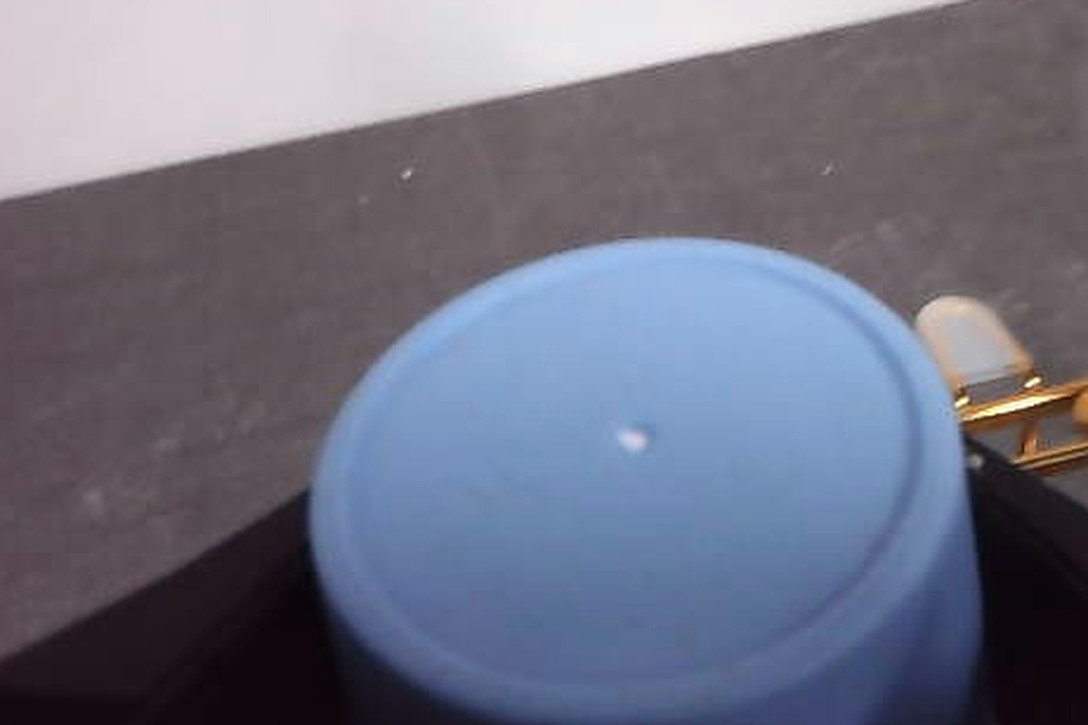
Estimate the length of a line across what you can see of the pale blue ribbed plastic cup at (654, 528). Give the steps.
Real size ≈ 5.4 cm
Endpoints: (315, 533), (968, 524)
Size in pixels = √((968 - 315)² + (533 - 524)²) = 653 px
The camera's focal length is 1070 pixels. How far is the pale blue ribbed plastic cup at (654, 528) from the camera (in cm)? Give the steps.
Depth = focal length · real size / size in pixels = 1070 · 5.4 / 653 = 8.8 cm
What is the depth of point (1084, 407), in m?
0.196
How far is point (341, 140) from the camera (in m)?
0.597
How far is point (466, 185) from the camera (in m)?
0.561
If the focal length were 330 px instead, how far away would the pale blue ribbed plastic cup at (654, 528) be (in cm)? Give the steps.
Depth = focal length · real size / size in pixels = 330 · 5.4 / 653 = 2.7 cm
